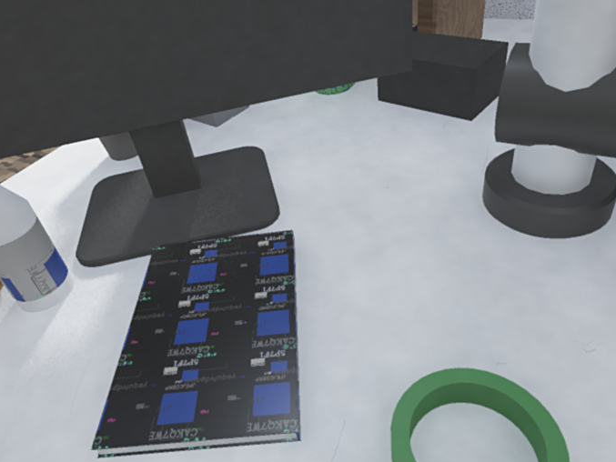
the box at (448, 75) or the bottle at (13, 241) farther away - The box.
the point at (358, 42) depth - 489 millimeters.
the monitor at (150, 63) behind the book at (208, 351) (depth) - 75 millimeters.
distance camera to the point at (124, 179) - 605 millimeters.
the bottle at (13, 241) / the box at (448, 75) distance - 512 millimeters.
